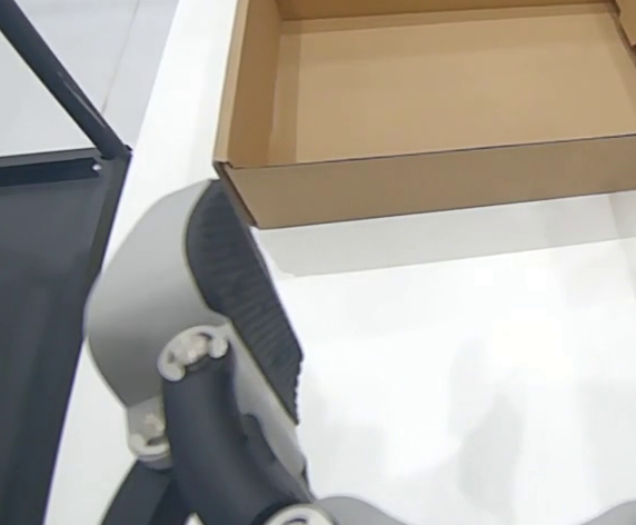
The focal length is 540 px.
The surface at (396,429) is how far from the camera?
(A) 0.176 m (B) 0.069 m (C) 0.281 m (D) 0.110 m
(C)
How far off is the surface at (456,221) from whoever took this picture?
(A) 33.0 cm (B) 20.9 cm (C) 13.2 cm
(A)
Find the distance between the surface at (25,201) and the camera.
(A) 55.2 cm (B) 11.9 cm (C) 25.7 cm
(A)
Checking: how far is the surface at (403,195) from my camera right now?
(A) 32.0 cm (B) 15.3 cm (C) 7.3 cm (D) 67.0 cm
(A)
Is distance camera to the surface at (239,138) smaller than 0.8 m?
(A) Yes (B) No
(A)
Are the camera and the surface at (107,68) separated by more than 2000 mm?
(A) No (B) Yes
(A)
